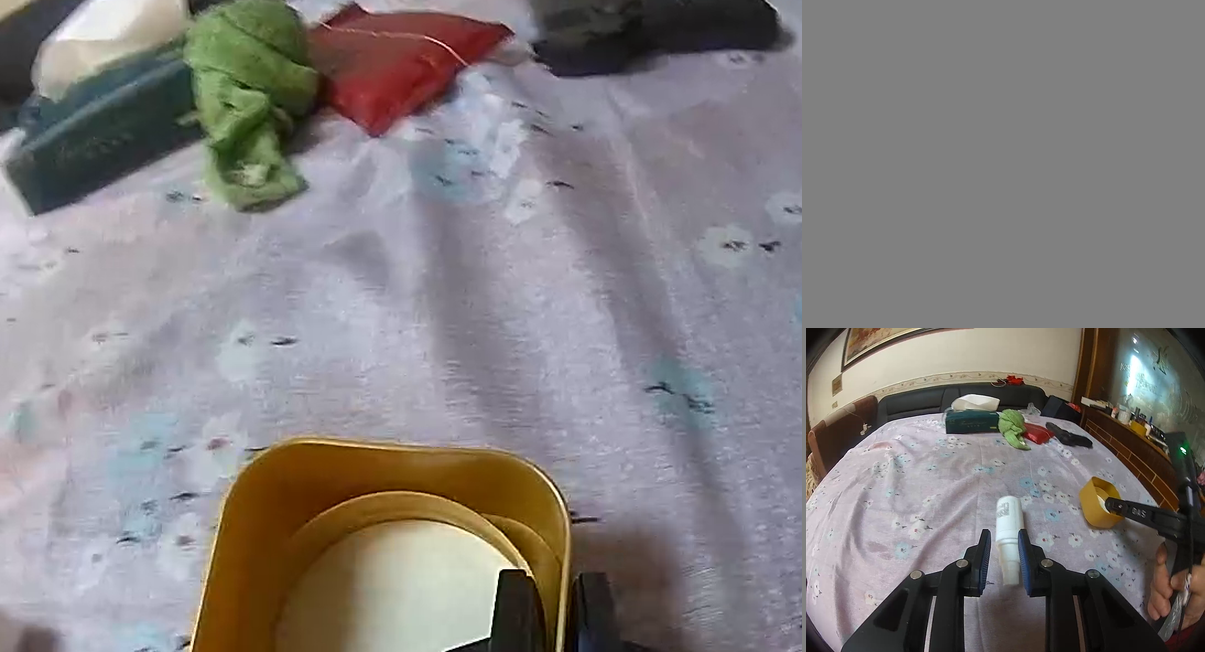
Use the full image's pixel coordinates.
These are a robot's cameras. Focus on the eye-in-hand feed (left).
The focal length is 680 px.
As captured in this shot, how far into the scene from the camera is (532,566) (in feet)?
0.373

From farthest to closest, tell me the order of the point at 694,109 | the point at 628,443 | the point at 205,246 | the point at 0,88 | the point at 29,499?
the point at 0,88, the point at 205,246, the point at 694,109, the point at 29,499, the point at 628,443

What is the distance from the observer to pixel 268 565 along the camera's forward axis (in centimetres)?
12.3

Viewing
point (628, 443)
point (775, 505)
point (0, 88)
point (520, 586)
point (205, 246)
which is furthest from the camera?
point (0, 88)

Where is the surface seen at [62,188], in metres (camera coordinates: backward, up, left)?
(-0.375, 0.088, 0.211)

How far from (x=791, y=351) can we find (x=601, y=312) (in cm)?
5.2

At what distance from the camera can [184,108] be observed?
0.357 meters

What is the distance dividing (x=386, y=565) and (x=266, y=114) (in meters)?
0.242

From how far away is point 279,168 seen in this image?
292 mm

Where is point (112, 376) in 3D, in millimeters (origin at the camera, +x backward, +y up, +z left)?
(-237, -16, 109)

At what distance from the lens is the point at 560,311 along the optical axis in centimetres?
18.1

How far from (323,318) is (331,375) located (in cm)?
2.5

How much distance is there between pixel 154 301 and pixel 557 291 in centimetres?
16.4

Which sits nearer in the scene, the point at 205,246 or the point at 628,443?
the point at 628,443

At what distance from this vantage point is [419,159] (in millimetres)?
262

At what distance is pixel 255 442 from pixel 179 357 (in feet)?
0.194

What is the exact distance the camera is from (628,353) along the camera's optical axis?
0.165 metres

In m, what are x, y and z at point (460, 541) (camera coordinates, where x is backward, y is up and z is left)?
(-0.123, -0.040, -0.011)

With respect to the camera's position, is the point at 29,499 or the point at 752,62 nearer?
the point at 29,499

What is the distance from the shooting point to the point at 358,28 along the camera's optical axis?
0.372 meters

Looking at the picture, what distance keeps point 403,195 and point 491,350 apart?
0.293 ft

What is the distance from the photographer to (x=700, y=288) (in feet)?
0.578

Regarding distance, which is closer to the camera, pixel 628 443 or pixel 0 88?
pixel 628 443
